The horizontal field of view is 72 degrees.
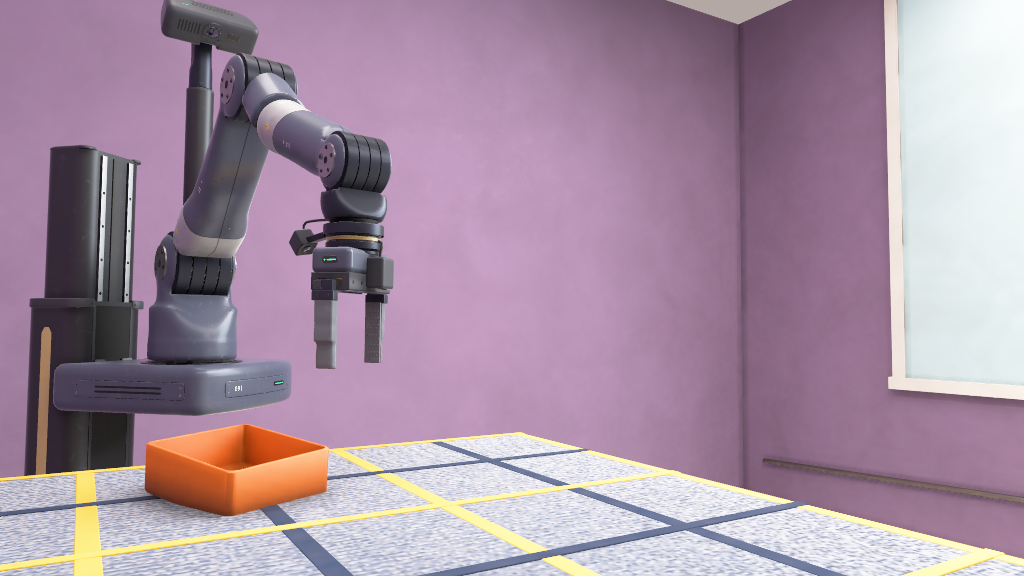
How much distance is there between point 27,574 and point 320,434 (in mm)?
2324

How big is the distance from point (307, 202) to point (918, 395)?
2.787 metres

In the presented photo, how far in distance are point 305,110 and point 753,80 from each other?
3624 millimetres

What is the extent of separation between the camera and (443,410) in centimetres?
301.8

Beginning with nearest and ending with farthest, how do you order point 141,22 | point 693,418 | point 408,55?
point 141,22, point 408,55, point 693,418

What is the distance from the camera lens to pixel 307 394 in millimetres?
2718

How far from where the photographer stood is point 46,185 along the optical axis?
2303 mm

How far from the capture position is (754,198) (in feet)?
13.041

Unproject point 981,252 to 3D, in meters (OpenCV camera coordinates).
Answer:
(1.955, -0.148, 2.925)

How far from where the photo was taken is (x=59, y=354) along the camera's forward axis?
1.204 metres

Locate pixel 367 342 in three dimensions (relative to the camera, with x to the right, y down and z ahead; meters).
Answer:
(-0.179, 0.068, 0.871)

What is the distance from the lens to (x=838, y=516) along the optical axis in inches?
25.18

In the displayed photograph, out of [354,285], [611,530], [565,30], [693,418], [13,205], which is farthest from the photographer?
[693,418]

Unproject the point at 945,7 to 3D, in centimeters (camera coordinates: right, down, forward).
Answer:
(190.1, -123.0, 308.0)

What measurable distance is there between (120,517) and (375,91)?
2.519 meters

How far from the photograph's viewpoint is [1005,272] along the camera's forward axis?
2.846 meters

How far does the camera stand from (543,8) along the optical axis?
3384 millimetres

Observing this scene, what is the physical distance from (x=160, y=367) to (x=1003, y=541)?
321.9cm

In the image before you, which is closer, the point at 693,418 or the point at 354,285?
the point at 354,285

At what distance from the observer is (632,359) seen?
3.585 meters

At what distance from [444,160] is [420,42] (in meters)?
0.514

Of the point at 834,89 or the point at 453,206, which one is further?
the point at 834,89

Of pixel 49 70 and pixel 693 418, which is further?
pixel 693 418
